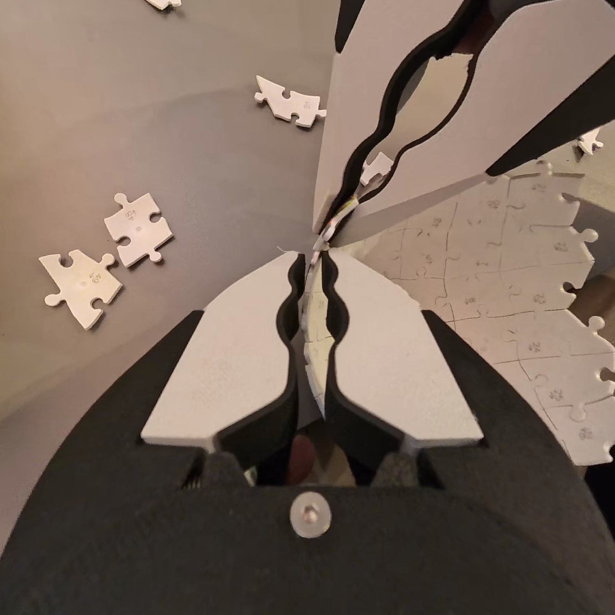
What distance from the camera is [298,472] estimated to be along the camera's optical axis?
17.5 cm

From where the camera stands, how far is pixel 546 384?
0.150m

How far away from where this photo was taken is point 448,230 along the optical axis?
0.165m

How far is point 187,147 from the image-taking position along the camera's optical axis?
18.4cm

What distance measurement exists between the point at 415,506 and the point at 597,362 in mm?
133

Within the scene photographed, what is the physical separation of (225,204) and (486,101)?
0.136 meters

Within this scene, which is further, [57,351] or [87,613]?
[57,351]

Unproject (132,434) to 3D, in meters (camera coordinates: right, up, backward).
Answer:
(-0.033, -0.023, -0.066)

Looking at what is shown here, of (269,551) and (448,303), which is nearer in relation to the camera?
(269,551)

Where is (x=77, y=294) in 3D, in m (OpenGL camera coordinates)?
(-0.109, 0.007, -0.161)

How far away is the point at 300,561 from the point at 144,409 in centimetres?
4.1

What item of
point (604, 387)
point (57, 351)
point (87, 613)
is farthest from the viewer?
point (57, 351)

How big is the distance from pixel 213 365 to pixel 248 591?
0.043 metres

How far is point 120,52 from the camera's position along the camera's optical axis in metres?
0.184

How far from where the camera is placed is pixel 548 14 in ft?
0.241

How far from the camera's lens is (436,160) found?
3.90 inches

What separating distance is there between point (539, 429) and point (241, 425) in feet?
0.186

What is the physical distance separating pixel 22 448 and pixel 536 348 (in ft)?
0.756

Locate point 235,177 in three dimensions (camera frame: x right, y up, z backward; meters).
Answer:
(-0.042, 0.075, -0.187)

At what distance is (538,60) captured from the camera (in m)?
0.078

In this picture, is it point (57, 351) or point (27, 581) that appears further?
point (57, 351)

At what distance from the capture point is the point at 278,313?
0.093 metres

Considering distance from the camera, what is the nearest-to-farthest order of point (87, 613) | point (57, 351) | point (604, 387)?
point (87, 613), point (604, 387), point (57, 351)
